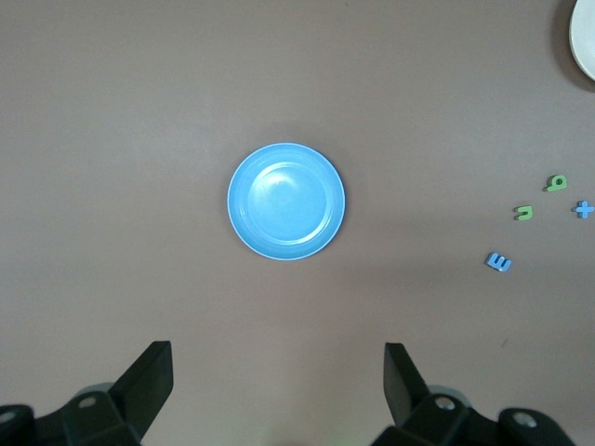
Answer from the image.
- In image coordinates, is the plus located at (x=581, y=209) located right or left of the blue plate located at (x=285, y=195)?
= right
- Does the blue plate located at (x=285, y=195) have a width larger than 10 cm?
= yes
